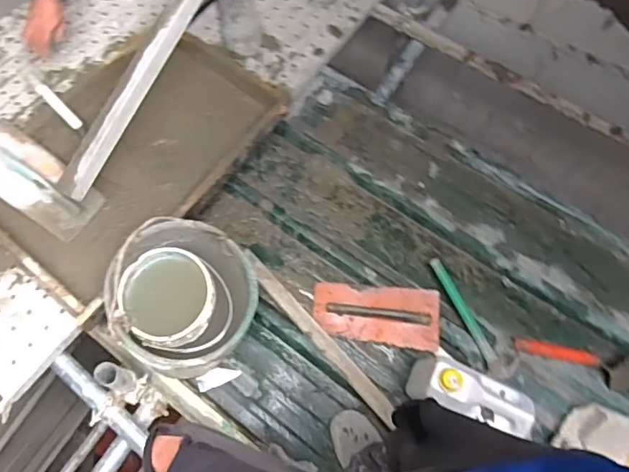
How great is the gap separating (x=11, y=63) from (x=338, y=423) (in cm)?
137.5

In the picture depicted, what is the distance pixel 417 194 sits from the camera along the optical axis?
5.111 ft

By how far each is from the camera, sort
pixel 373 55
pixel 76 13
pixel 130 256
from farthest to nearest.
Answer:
1. pixel 373 55
2. pixel 76 13
3. pixel 130 256

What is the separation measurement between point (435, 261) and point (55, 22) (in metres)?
1.15

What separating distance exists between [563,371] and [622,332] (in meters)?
0.19

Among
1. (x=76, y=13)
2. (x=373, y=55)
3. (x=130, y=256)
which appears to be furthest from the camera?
(x=373, y=55)

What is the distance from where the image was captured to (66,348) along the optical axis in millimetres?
1213

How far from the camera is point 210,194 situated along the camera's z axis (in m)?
1.27

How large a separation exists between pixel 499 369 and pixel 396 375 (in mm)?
248

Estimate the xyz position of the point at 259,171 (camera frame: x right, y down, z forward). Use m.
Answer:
(-0.167, -0.198, 1.533)

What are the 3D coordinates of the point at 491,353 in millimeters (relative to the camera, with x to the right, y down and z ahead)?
(434, 288, 1394)

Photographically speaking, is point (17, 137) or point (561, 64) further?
point (561, 64)

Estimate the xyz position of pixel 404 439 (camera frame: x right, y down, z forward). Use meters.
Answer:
(0.141, 0.330, 0.901)

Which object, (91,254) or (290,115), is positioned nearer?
(91,254)

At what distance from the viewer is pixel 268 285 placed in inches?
55.06

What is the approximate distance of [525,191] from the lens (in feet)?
5.23

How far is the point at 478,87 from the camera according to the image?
241.7 cm

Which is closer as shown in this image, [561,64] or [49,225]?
[49,225]

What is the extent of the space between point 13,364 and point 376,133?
1188 millimetres

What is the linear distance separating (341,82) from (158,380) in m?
1.07

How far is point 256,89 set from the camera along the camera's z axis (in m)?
1.45

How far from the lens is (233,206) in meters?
1.47

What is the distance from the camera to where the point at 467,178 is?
1.60 m
